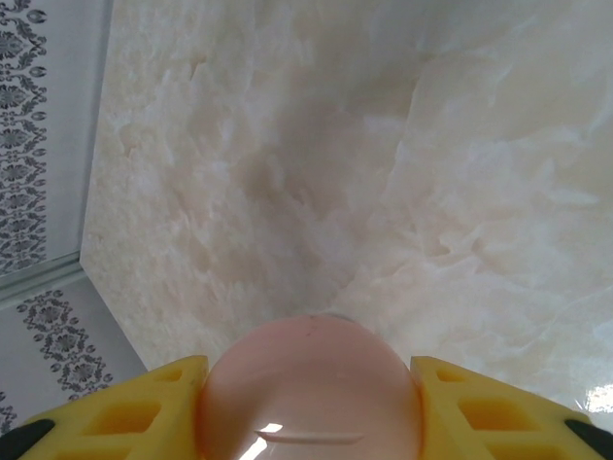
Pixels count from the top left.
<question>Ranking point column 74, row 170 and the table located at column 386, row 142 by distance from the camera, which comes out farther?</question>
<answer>point column 74, row 170</answer>
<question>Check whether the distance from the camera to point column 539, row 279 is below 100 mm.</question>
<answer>Nope</answer>
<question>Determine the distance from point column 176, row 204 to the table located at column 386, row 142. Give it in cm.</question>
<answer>24.2</answer>
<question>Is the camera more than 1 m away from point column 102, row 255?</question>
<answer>Nope</answer>
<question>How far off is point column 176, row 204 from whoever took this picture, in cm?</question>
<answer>37.7</answer>
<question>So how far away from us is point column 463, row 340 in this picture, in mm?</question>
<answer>217</answer>
